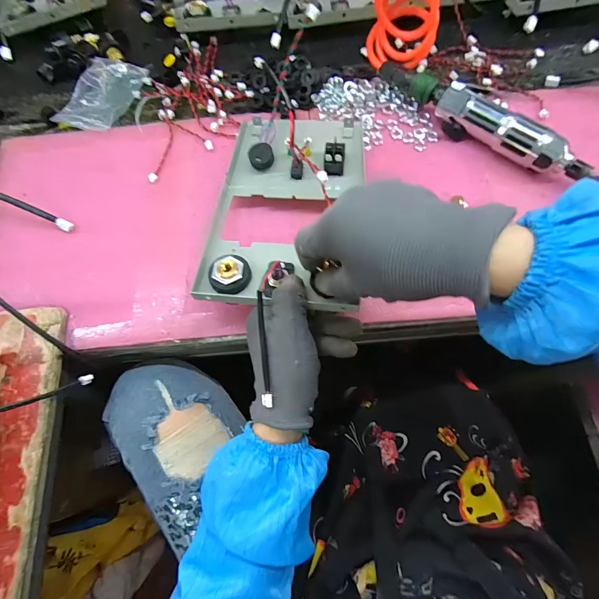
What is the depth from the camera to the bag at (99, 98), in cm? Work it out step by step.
Opposite edges: (51, 120), (148, 71)
True size across the view ≈ 13.8 cm
Apparent size = √((148 - 51)² + (120 - 71)²) = 109 px
Focal length ≈ 340 px
Distance = focal length × true size / apparent size = 340 × 13.8 / 109 = 43.0 cm
